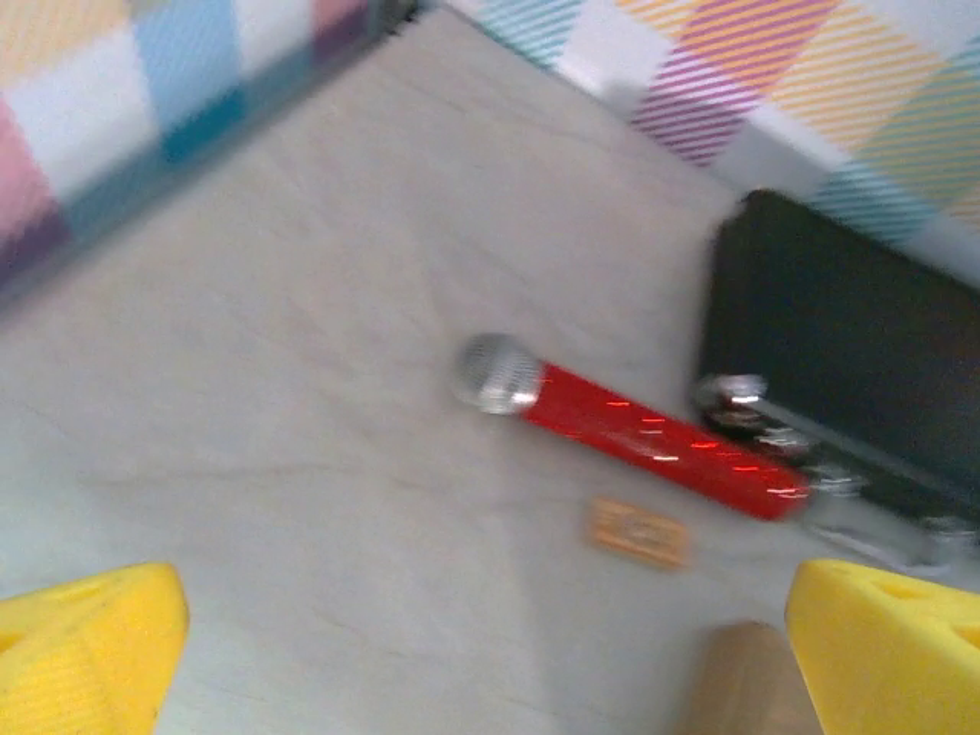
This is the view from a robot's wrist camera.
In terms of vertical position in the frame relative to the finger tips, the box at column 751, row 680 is further down.
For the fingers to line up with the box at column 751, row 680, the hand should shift 5.5 inches to the right.
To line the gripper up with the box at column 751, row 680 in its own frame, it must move 8.2 inches down.
